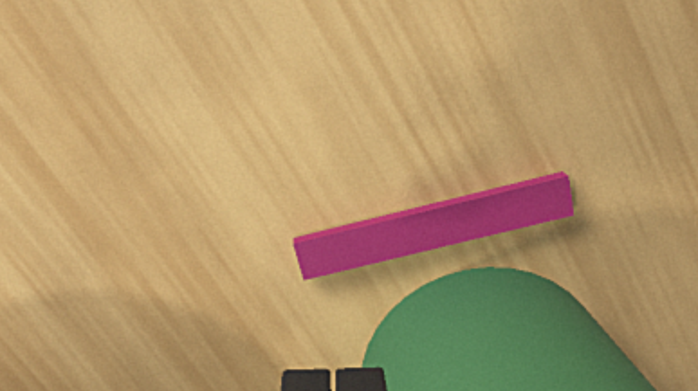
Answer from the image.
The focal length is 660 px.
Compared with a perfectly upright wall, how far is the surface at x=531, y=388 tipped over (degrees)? Approx. 0°.
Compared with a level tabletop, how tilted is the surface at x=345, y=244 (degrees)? Approx. 0°.
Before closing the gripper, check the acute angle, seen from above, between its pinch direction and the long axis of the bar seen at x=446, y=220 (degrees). Approx. 12°.
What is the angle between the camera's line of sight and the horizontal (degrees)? Approx. 72°.
